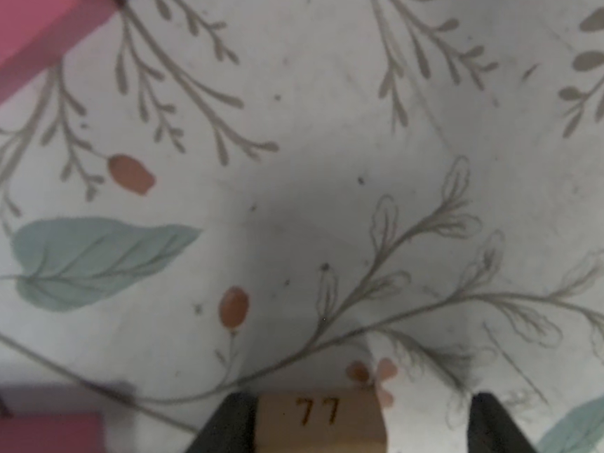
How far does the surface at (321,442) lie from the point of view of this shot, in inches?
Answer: roughly 3.6 in
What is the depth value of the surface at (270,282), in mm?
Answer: roughly 97 mm
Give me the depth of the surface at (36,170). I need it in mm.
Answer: roughly 89 mm
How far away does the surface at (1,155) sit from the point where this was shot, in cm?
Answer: roughly 8.8 cm
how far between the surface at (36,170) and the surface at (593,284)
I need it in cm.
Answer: roughly 11.2 cm
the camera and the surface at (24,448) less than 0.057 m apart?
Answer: no
